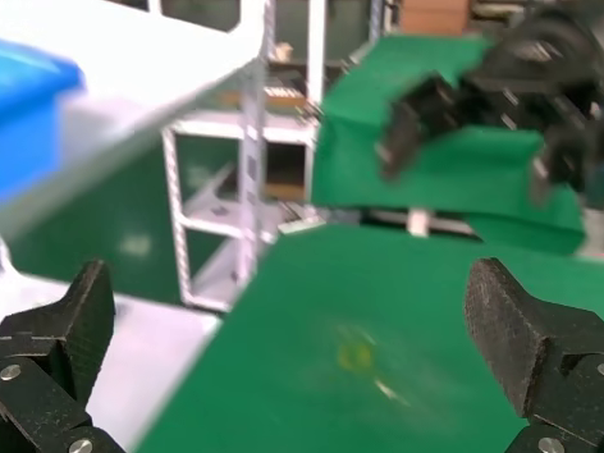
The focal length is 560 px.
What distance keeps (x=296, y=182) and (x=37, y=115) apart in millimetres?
1487

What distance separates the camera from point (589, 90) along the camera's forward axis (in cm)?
34.2

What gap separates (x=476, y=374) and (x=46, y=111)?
0.473 meters

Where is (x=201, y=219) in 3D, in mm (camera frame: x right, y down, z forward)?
(-329, -22, 1789)

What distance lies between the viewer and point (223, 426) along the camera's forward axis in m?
0.492

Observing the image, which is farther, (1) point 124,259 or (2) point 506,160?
(1) point 124,259

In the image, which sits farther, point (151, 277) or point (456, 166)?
point (151, 277)

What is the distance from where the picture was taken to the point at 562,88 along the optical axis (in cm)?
33.7

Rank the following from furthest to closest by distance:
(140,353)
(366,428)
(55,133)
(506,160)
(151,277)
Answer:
(151,277) → (506,160) → (140,353) → (366,428) → (55,133)

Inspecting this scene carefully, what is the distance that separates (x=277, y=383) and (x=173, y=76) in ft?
1.024

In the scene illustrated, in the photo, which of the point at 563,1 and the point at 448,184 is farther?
the point at 448,184

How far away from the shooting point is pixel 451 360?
595mm

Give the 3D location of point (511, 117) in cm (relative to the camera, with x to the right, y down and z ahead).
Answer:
(12.4, -6.5, 34.8)

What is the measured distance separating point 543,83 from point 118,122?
279mm

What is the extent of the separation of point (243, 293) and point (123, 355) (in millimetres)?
200

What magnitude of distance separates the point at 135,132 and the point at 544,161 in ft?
0.869

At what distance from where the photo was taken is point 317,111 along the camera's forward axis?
4.873 feet

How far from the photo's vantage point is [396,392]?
0.546m

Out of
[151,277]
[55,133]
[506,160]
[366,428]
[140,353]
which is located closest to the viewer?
[55,133]

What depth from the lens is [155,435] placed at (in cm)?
47.6

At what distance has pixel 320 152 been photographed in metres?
1.462

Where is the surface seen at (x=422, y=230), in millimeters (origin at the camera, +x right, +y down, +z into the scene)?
(331, 14, 1589)

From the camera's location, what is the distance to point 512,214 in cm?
139.5
